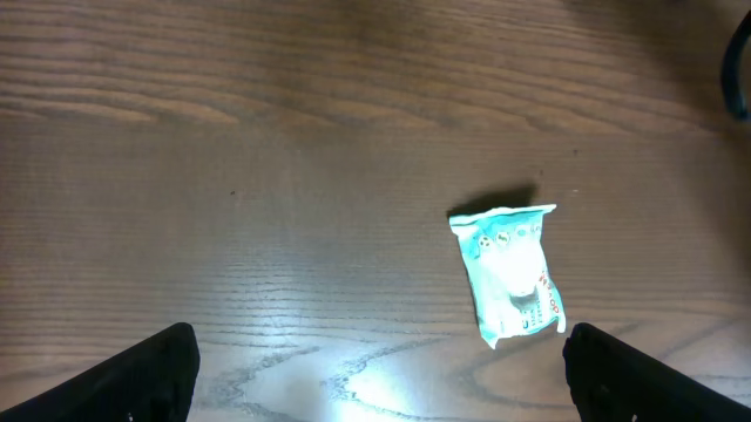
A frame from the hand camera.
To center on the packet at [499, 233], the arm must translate right.
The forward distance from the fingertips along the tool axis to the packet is 20.5 cm.
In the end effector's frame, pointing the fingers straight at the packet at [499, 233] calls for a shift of 10.0 cm to the right and 8.3 cm down.
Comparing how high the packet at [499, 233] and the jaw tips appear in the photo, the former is higher.
